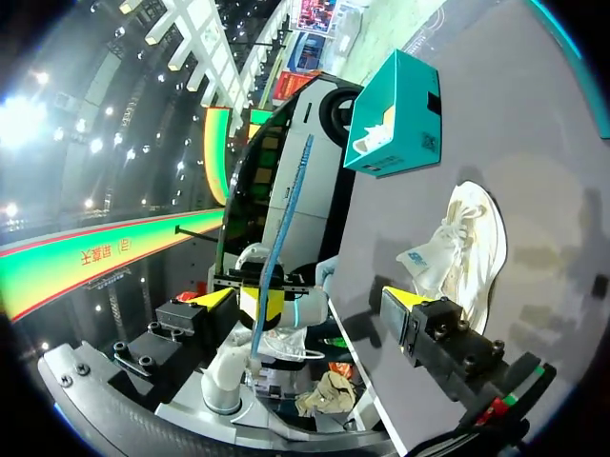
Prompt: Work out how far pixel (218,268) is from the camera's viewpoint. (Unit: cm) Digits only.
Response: 266.7

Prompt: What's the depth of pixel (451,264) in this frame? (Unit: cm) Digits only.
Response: 20.9

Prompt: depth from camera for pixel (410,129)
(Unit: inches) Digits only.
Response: 14.5

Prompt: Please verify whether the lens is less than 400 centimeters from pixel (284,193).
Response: Yes

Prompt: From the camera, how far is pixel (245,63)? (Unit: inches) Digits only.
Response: 214.3

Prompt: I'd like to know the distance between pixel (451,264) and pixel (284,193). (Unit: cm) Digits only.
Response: 248.4

